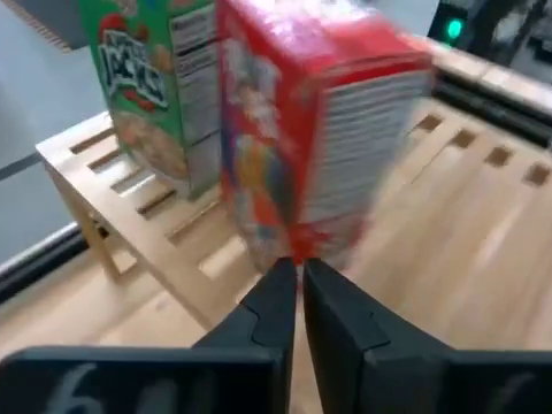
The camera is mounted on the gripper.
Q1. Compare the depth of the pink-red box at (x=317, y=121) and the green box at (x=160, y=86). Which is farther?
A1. The green box.

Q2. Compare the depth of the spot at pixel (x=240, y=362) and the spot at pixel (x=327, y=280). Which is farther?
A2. The spot at pixel (x=327, y=280).

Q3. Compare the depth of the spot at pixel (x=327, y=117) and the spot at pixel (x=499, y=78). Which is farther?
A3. The spot at pixel (x=499, y=78).

